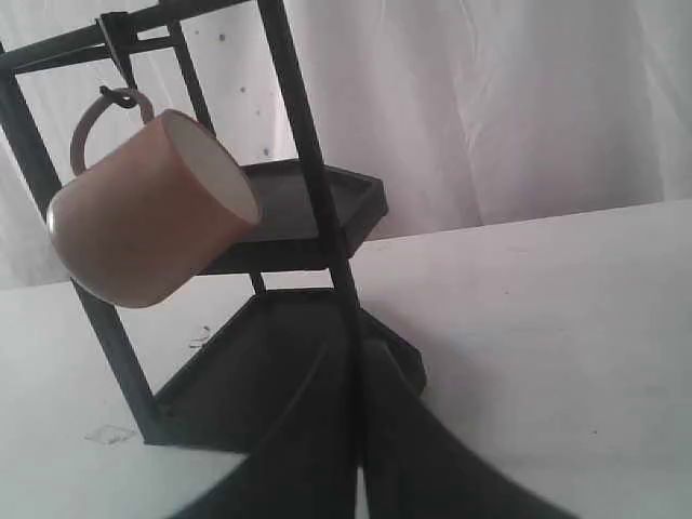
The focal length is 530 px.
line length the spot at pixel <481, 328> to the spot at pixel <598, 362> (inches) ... 4.0
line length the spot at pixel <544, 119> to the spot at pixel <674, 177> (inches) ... 6.9
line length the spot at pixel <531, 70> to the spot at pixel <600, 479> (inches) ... 20.0
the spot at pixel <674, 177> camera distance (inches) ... 26.7
